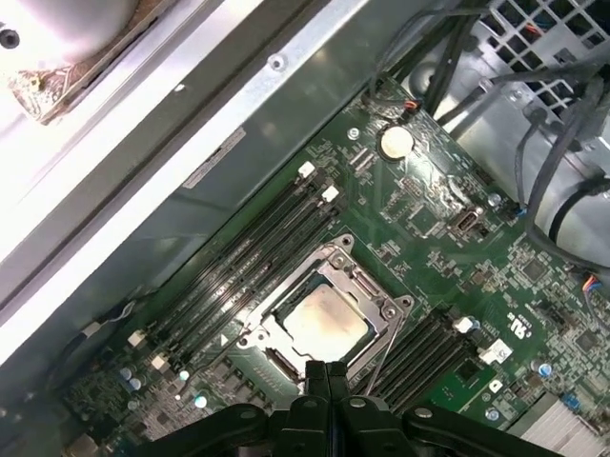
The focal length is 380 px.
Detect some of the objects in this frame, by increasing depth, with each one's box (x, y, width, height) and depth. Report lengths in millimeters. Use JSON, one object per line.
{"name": "black cable", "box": [525, 77, 85, 197], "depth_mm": 176}
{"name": "black cable", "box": [367, 8, 122, 100], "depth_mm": 206}
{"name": "black cable", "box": [437, 64, 160, 63], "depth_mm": 209}
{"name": "white plastic connector", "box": [322, 186, 17, 17], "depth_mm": 226}
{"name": "white plastic connector", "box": [298, 161, 17, 18], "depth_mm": 226}
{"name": "white plastic connector", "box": [453, 317, 22, 17], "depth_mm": 227}
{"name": "white plastic connector", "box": [128, 330, 18, 18], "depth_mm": 228}
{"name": "white plastic connector", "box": [151, 354, 18, 18], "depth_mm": 228}
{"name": "black cable", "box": [583, 290, 27, 43], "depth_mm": 230}
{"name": "black memory slot", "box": [173, 199, 145, 145], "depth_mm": 244}
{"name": "black memory slot", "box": [155, 185, 160, 148], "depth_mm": 244}
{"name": "white plastic connector", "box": [478, 338, 35, 27], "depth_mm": 245}
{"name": "green motherboard", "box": [63, 97, 547, 356], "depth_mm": 246}
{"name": "black cable", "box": [549, 178, 61, 66], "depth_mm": 250}
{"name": "black cable", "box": [423, 16, 57, 101], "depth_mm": 251}
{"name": "black cable", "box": [515, 108, 32, 102], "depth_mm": 256}

